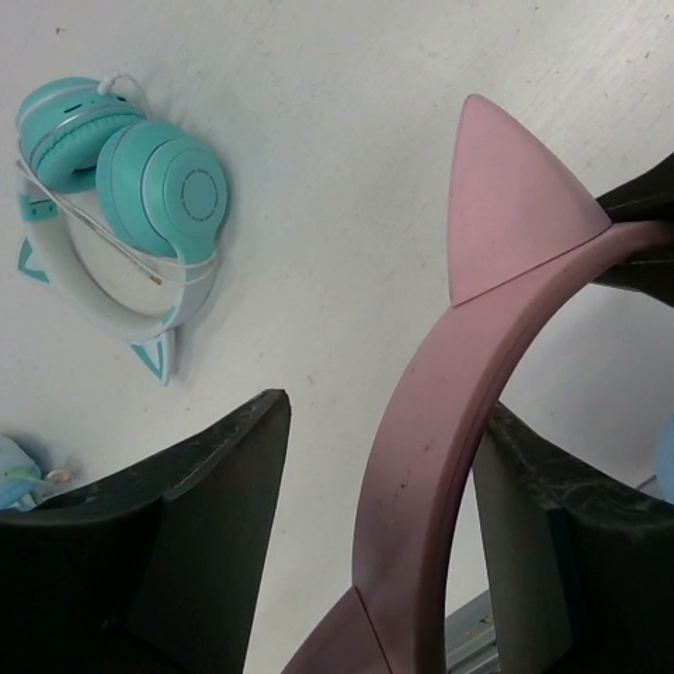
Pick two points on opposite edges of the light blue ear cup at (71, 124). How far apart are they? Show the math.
True size ≈ 6.9 cm
Edges: (35, 174), (96, 93)
Apparent size = √((96 − 35)² + (174 − 93)²) = 101 px
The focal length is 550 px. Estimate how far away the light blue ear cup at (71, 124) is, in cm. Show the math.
Distance = focal length × true size ÷ apparent size = 550 × 6.9 ÷ 101 = 37.6 cm
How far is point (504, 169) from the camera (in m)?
0.129
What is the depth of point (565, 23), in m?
0.300
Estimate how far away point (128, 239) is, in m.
0.360
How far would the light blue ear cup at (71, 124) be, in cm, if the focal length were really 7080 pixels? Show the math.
Distance = focal length × true size ÷ apparent size = 7080 × 6.9 ÷ 101 = 483.7 cm
